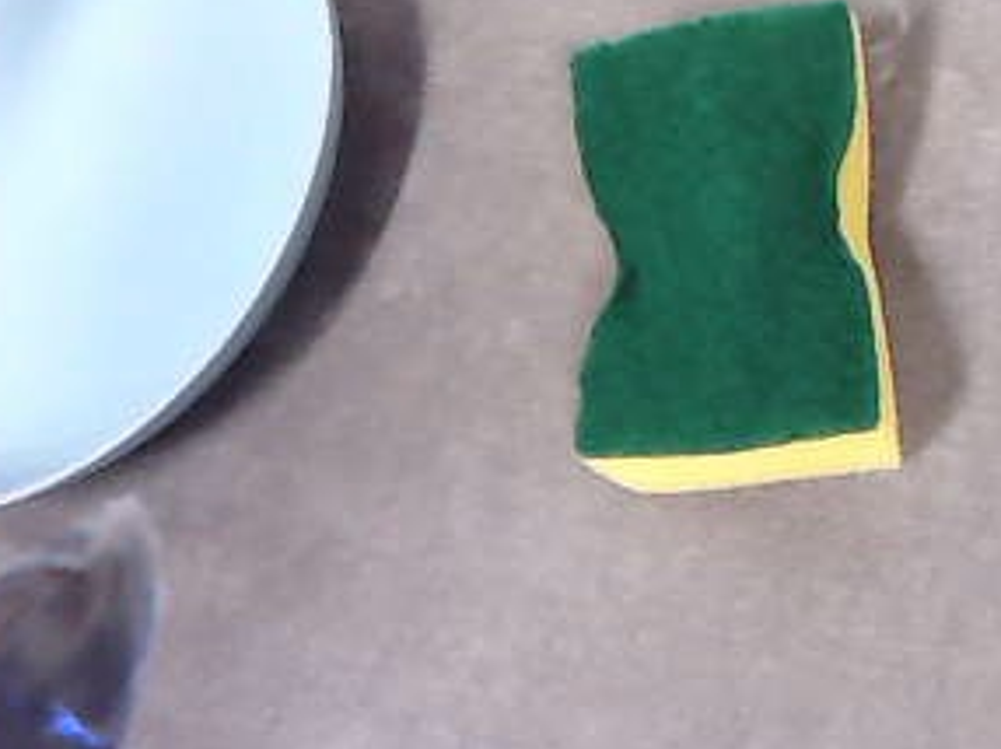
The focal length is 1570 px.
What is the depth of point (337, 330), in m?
0.403
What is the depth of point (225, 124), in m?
0.429
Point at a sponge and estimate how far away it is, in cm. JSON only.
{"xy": [736, 355], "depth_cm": 32.9}
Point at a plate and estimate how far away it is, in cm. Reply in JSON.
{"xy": [22, 197], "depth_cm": 44.5}
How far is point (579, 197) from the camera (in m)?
0.393
